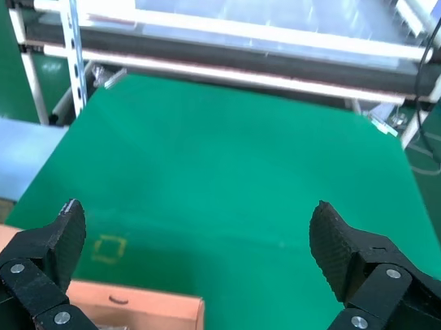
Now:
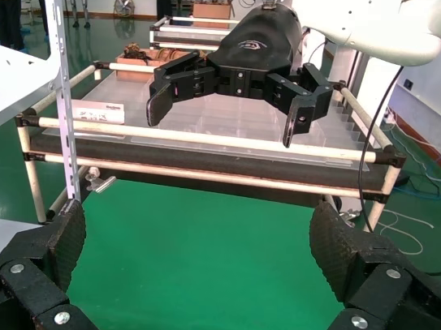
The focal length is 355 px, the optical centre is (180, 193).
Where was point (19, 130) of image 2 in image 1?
[12, 14]
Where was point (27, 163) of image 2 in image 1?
[23, 56]
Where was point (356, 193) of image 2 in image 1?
[399, 99]
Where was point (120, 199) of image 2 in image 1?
[133, 100]
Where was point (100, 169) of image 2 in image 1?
[107, 66]
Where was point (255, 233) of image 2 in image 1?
[289, 138]
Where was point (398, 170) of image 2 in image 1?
out of view
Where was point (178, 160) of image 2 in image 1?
[196, 55]
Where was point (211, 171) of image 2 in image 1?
[234, 70]
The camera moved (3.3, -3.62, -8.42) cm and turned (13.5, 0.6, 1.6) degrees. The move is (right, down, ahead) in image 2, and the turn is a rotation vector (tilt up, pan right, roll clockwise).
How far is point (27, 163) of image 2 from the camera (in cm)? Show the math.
In image 1: (23, 56)
Lens distortion: small
With the camera's turn undone = (23, 56) rotated by (-13.5, -0.6, -1.6) degrees = (25, 149)
Disparity in y = 149 - 163 = -14 px
Pixels from centre = 149 - 193 = -44 px
Depth = (focal length · move down - pixels from centre · move ahead) / disparity = (355 · (-3.62) - (-44) · (-8.42)) / (-14) = (-1285.1 - 370.48) / (-14) = -1655.58 / (-14) = 118.3 cm
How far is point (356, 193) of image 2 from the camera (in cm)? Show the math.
In image 1: (399, 99)
Lens distortion: small
With the camera's turn undone = (399, 99) rotated by (-13.5, -0.6, -1.6) degrees = (385, 179)
Disparity in x = 385 - 356 = 29 px
Pixels from centre = 385 - 180 = 205 px
Depth = (focal length · move right - pixels from centre · move ahead) / disparity = (355 · 3.3 - 205 · (-8.42)) / 29 = (1171.5 - (-1726.1)) / 29 = 2897.6 / 29 = 99.9 cm
